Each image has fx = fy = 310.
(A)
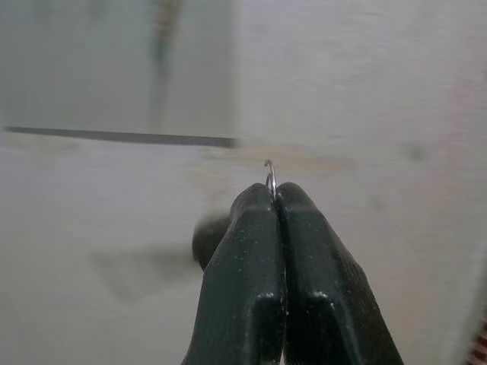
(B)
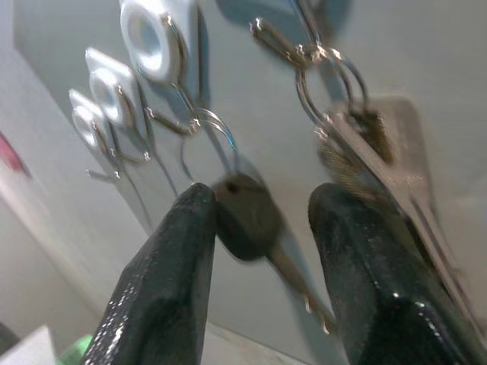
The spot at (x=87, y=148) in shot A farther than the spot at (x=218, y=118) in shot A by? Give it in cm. 4.9 cm
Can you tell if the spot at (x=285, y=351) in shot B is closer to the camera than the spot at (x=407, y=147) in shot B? no
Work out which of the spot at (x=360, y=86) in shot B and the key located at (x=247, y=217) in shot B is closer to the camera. the spot at (x=360, y=86) in shot B
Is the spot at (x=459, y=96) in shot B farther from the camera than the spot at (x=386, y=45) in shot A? no
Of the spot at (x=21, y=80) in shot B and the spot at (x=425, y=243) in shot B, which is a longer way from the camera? the spot at (x=21, y=80) in shot B
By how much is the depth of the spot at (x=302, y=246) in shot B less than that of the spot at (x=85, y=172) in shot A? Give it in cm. 26.8 cm
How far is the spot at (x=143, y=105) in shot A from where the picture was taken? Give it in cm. 33.6 cm
